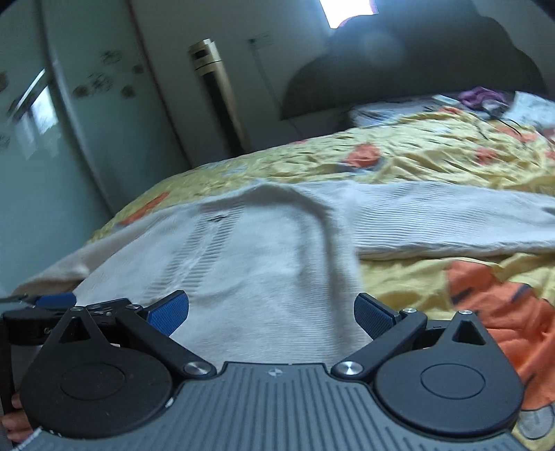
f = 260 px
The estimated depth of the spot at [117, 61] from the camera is 110 cm.
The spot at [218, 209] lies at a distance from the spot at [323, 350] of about 36 cm.
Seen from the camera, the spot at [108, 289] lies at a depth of 35 cm.
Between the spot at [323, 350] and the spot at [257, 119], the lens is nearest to the spot at [323, 350].
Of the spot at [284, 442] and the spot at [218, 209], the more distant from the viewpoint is the spot at [218, 209].
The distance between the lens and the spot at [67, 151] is 85 cm.
